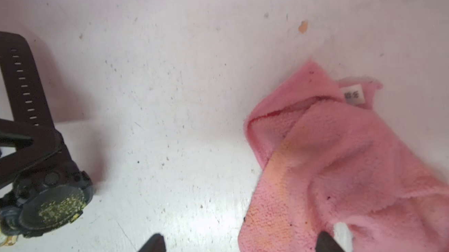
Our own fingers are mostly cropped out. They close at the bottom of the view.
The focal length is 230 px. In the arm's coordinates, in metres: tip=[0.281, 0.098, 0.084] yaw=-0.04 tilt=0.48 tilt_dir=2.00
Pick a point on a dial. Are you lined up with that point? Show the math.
Dial: at (54, 206)
Going straight down, the gripper lands at: (265, 191)
Offset right in the picture ≈ -0.150 m
Offset up in the picture ≈ -0.015 m
Picture right, in the arm's axes = (cos(yaw), sin(yaw)) = (cos(-0.04), sin(-0.04)) = (0.999, -0.040)
Picture up, in the arm's axes = (-sin(yaw), cos(yaw)) = (0.040, 0.999)
Move = offset right · picture right + offset up · picture up = -0.150 · (0.999, -0.040) + (-0.015) · (0.040, 0.999) = (-0.150, -0.009) m
New position = tip + move = (0.281, 0.098) + (-0.150, -0.009) = (0.131, 0.089) m
Length of the move = √((-0.150)² + (-0.009)²) = 0.150 m
Lined up (within 0.02 m)? 0.150 ≥ 0.02, so no
